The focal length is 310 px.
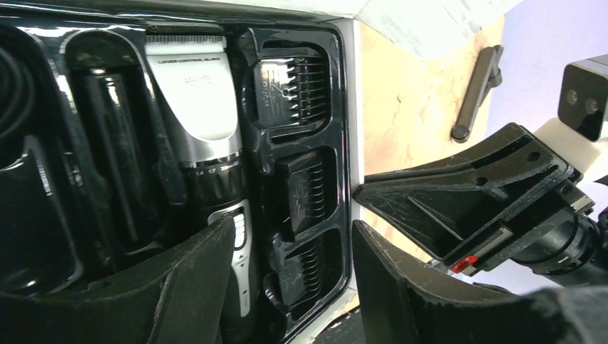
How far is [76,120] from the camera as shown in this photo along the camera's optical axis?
103 millimetres

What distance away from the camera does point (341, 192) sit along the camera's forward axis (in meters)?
0.213

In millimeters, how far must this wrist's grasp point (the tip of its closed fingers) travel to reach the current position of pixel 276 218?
35

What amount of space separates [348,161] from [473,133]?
513 mm

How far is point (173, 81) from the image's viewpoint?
13.2cm

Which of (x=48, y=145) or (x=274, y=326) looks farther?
(x=274, y=326)

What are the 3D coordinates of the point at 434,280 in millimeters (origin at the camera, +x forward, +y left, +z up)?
(77, -32, -27)

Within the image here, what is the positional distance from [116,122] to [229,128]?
5.0 centimetres

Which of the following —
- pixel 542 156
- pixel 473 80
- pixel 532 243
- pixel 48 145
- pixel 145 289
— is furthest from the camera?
pixel 473 80

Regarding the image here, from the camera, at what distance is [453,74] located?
0.485 meters

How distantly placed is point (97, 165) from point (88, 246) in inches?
1.18

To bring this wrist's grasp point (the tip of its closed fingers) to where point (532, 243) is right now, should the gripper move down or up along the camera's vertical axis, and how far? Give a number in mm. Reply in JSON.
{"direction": "down", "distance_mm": 23}

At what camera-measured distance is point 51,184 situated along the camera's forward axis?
0.102 metres

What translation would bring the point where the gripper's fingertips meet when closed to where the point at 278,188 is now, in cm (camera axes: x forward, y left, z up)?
(2.7, 0.9, 1.6)

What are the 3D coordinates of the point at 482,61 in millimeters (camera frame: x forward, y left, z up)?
(551, -313, 205)

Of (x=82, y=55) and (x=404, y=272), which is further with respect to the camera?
(x=82, y=55)

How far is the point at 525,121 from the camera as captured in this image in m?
0.660

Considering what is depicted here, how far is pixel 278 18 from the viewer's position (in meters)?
0.150

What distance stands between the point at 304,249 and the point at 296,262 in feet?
0.034

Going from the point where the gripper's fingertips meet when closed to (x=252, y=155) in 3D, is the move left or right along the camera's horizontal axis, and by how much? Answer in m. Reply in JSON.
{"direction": "left", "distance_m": 0.022}

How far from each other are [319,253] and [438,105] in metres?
0.347

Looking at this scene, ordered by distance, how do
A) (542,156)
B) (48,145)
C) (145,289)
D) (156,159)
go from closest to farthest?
(145,289), (48,145), (156,159), (542,156)

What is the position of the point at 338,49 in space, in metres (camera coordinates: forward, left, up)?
(0.185, -0.018, 0.075)

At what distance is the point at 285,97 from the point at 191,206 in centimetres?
7.5

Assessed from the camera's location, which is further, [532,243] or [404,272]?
[532,243]

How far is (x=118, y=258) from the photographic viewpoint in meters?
0.122

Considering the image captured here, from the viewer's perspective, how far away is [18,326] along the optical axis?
0.129 feet
